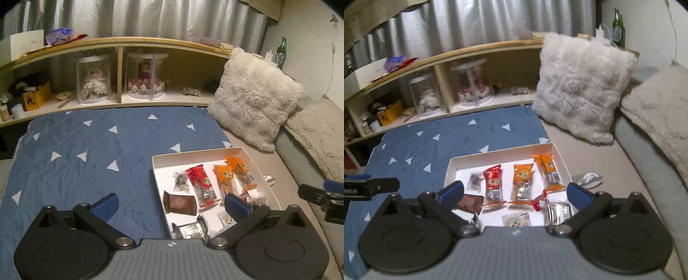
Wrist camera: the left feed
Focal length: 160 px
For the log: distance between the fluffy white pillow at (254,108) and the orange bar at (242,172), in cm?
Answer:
28.5 centimeters
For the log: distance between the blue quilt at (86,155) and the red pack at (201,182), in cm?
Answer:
34.9 centimeters
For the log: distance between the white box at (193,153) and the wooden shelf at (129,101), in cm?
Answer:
39.1 centimeters
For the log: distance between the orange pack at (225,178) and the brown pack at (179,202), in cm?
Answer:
15.5 centimeters
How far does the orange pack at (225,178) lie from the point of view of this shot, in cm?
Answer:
44.7 centimeters
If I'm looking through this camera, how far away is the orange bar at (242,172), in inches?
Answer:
18.6 inches
